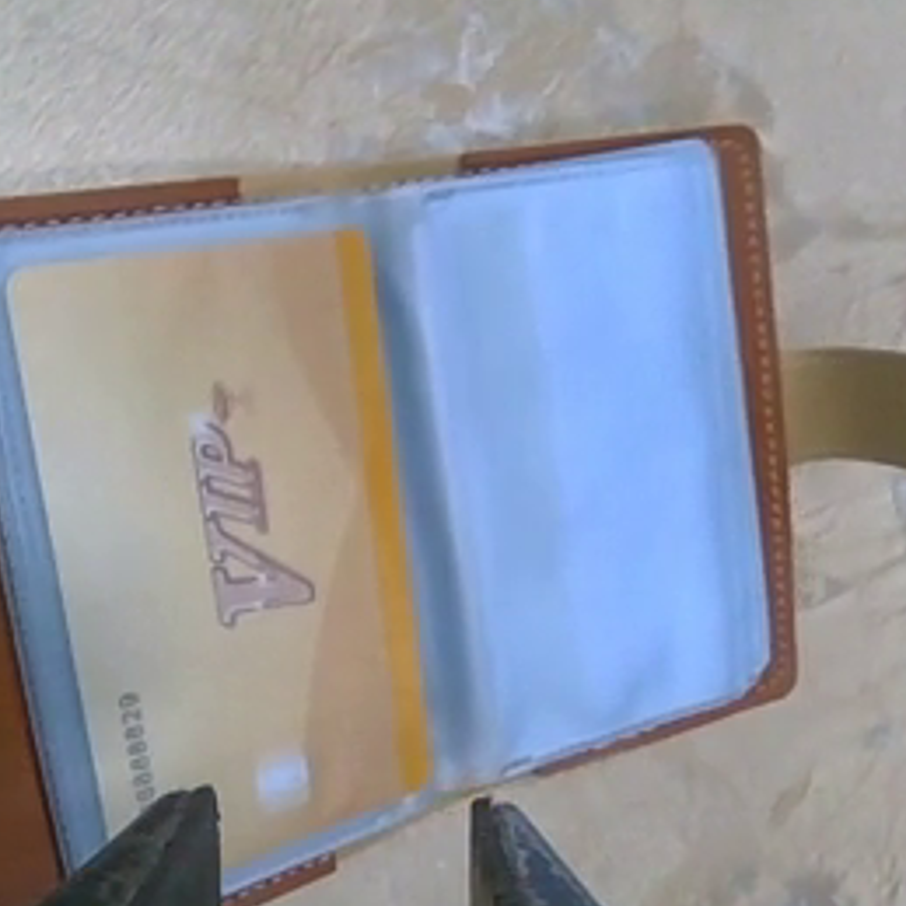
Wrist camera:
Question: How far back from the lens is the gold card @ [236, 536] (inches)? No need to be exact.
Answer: 7 in

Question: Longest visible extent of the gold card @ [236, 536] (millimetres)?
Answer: 84 mm

